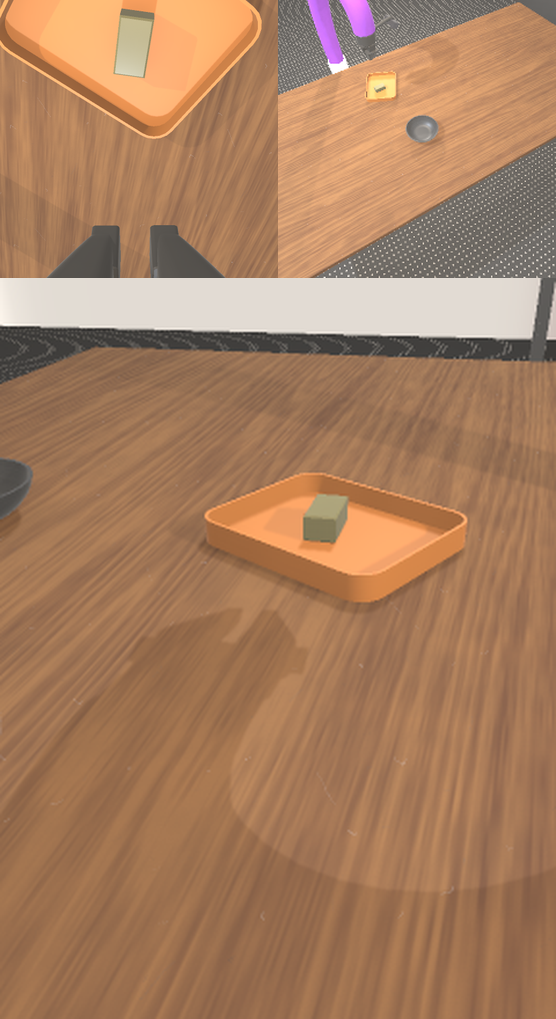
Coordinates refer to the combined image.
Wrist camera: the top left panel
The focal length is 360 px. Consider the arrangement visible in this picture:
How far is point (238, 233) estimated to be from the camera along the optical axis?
0.41 metres

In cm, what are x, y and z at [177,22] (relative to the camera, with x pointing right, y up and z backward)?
(3.0, 9.1, -27.9)

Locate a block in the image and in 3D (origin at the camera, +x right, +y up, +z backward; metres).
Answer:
[133,42], at (-0.004, 0.072, -0.267)

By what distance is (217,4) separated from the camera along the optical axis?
0.889ft

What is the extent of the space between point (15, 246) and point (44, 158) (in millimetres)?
151

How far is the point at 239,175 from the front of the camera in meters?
0.37

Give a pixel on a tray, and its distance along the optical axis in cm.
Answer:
[87, 41], 28.9 cm

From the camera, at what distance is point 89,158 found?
360 mm

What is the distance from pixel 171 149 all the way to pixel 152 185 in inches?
1.97

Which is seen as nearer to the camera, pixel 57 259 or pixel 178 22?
pixel 178 22

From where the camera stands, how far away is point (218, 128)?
33.6 cm

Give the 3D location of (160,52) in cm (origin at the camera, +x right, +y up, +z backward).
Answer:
(1.8, 7.1, -29.3)

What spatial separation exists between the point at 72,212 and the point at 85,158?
0.08 meters

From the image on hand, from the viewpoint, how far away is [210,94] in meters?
0.32

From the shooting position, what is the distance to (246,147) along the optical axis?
34.7 centimetres

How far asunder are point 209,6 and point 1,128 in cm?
22.1

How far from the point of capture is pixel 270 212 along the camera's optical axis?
1.292 ft
